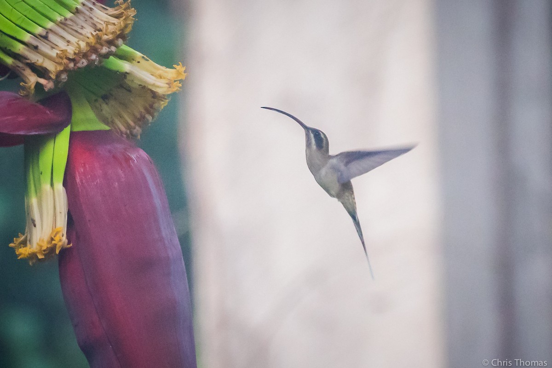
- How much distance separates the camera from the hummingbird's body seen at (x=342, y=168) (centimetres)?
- I'd estimate 37.6 centimetres.
